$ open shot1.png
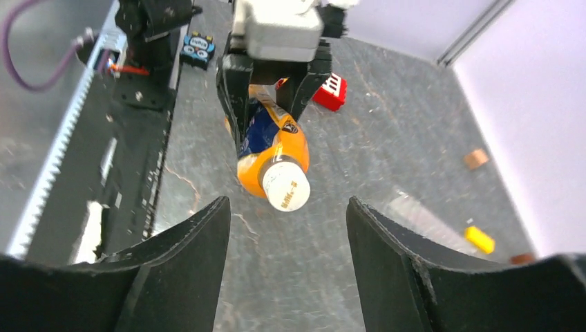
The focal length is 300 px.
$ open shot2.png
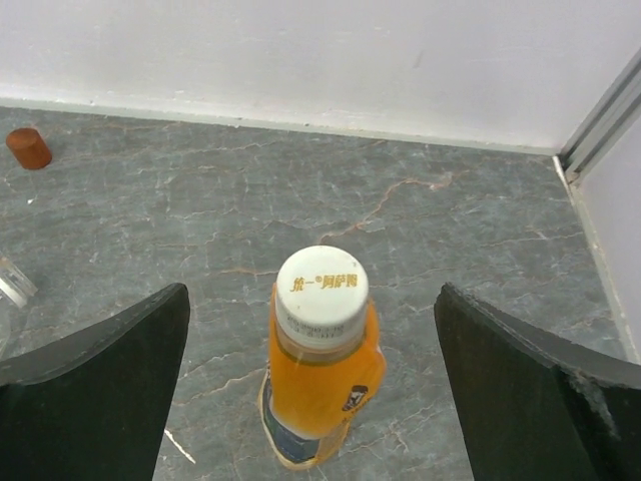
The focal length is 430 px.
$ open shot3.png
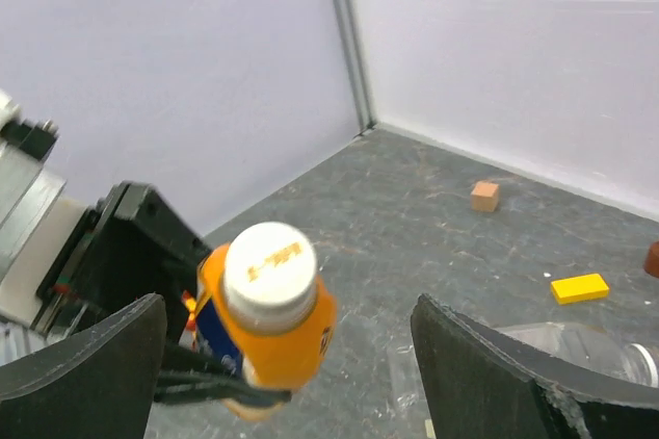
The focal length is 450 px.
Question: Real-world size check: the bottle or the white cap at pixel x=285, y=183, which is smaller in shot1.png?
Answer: white cap

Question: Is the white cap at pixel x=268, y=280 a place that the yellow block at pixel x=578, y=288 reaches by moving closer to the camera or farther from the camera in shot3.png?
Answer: closer

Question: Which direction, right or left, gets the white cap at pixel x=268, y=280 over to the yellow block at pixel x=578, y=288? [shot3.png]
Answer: right

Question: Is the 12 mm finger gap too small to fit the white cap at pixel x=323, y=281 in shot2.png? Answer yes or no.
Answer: yes

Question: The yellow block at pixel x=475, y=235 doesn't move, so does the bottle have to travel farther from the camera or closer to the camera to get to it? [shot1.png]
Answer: farther

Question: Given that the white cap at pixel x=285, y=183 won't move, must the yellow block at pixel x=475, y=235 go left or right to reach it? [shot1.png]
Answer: left

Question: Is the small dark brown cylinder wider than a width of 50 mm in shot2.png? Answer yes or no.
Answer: no

